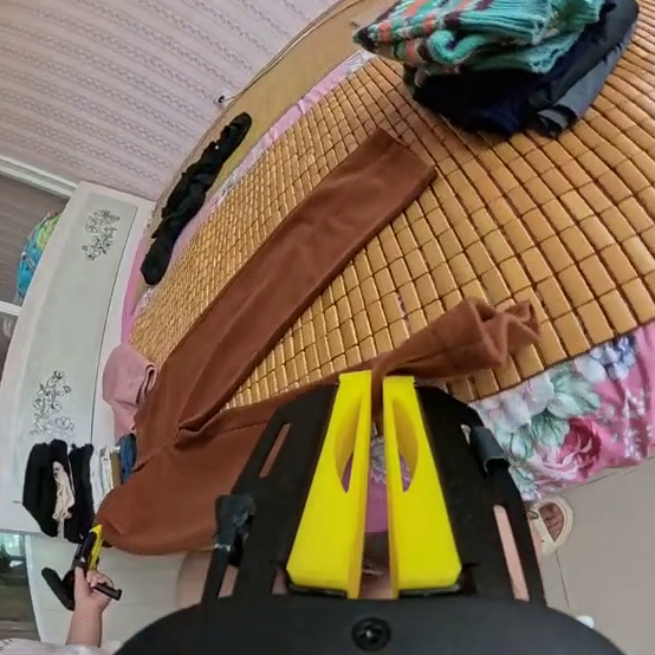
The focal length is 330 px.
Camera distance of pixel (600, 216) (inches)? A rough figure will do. I'd say 9 in.
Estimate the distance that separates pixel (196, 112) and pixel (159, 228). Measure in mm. My estimate is 848 mm.
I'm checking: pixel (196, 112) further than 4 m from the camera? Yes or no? No
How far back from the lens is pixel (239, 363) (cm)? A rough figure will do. Looks like 56 cm.
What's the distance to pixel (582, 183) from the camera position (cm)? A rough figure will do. 25 cm, roughly.
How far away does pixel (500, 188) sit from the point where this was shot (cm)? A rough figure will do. Looks like 32 cm.
